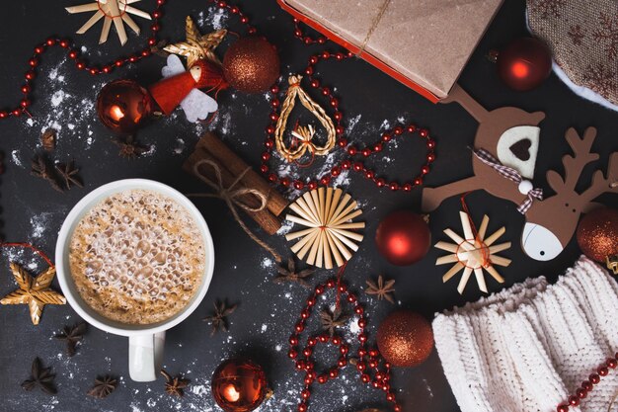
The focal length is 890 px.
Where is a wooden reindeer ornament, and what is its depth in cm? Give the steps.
Position in the image: (521, 169)
Endpoints: (448, 102), (582, 212)
Size in pixels = √((582 - 448)² + (212 - 102)²) = 173 px
Physical size ≈ 11.0 cm
Distance from the camera = focal length × physical size / size in pixels = 890 × 11.0 / 173 = 56.6 cm
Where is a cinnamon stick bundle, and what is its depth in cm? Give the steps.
Position in the image: (246, 182)
Endpoints: (197, 142), (280, 218)
Size in pixels = √((280 - 197)² + (218 - 142)²) = 113 px
Physical size ≈ 7.0 cm
Distance from the camera = focal length × physical size / size in pixels = 890 × 7.0 / 113 = 55.1 cm
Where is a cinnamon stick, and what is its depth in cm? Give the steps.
Position in the image: (227, 181)
Endpoints: (192, 154), (278, 228)
Size in pixels = √((278 - 192)² + (228 - 154)²) = 113 px
Physical size ≈ 7.1 cm
Distance from the camera = focal length × physical size / size in pixels = 890 × 7.1 / 113 = 55.9 cm
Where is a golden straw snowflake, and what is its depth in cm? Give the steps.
Position in the image: (473, 253)
Endpoints: (460, 293), (486, 215)
Size in pixels = √((486 - 460)² + (293 - 215)²) = 82 px
Physical size ≈ 5.2 cm
Distance from the camera = focal length × physical size / size in pixels = 890 × 5.2 / 82 = 56.4 cm
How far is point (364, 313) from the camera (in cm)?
57.1
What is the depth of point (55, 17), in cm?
56.7
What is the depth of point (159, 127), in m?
0.57
